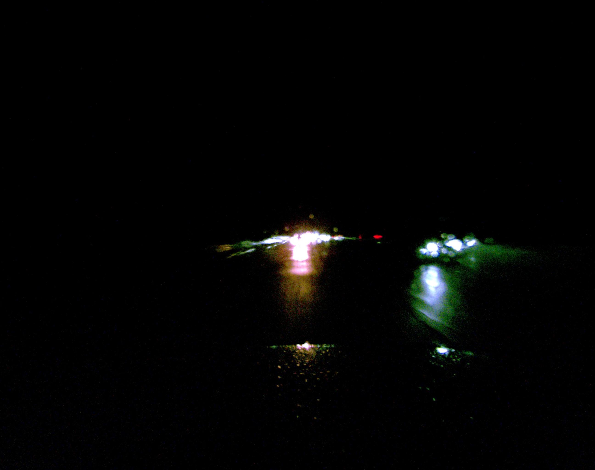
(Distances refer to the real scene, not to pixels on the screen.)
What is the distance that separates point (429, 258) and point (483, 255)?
4.62 meters

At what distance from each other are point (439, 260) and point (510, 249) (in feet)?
22.0

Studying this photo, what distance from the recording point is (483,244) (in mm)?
16682

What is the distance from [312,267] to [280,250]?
1241 cm

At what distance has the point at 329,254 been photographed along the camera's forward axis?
1775 cm

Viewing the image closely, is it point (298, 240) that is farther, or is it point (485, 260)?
point (298, 240)

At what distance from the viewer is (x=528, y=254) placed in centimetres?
1324

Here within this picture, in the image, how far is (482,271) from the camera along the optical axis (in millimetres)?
8549

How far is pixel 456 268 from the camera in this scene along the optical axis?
950 cm

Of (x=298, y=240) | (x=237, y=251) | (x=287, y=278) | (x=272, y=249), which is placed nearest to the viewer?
(x=287, y=278)

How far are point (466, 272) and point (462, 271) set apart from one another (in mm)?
130

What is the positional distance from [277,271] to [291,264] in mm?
2270

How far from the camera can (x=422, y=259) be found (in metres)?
12.6

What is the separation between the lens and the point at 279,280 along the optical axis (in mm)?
7914

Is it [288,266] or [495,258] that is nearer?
[288,266]

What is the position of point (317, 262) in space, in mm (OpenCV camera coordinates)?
(1174, 1537, 12913)

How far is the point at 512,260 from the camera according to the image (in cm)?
1130

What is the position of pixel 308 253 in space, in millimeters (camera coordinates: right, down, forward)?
(868, 1454, 19204)

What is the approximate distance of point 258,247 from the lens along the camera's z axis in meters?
28.1

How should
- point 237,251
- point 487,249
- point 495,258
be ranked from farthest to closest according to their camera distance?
1. point 237,251
2. point 487,249
3. point 495,258

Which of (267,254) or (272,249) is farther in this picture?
(272,249)

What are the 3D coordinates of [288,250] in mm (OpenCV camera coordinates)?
(-1145, 1465, 22692)

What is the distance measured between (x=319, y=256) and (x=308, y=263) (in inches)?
153
